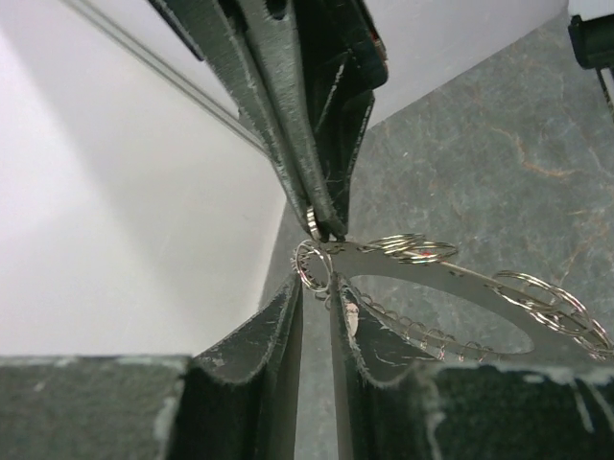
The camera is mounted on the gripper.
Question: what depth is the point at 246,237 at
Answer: 99.1 centimeters

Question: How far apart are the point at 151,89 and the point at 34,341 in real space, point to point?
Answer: 57.0 centimeters

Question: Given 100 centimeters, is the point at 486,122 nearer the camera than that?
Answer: yes

